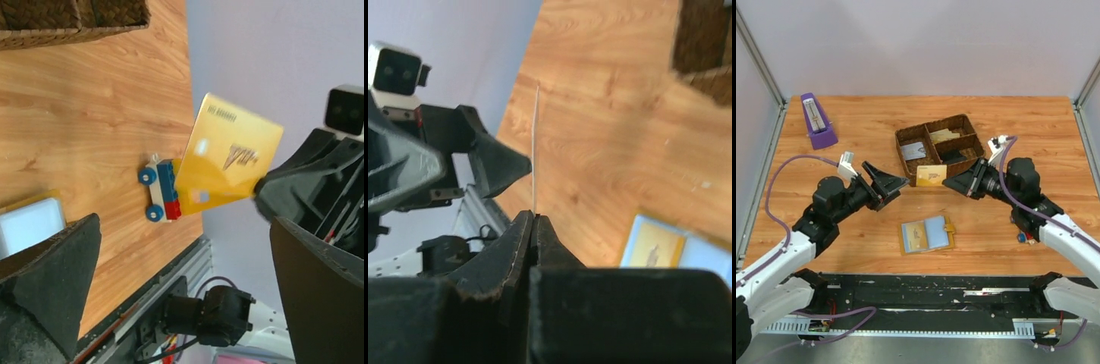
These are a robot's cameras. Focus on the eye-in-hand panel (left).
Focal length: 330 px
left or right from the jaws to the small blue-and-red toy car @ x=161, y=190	left
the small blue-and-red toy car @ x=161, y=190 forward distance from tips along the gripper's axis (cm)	24.5
